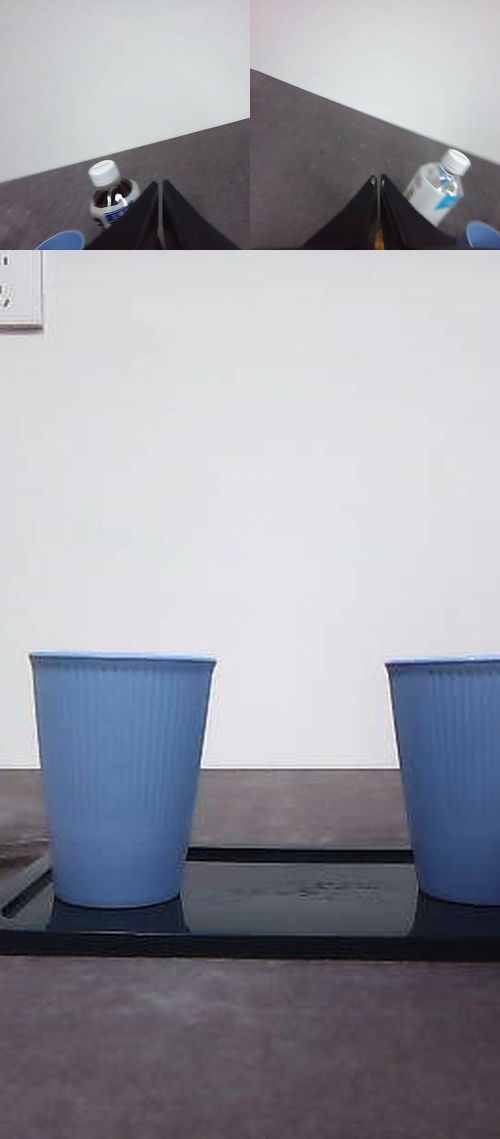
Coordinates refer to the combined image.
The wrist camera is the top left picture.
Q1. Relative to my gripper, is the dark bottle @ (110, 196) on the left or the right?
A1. Left

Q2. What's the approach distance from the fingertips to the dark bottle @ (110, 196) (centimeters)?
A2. About 11.9 centimeters

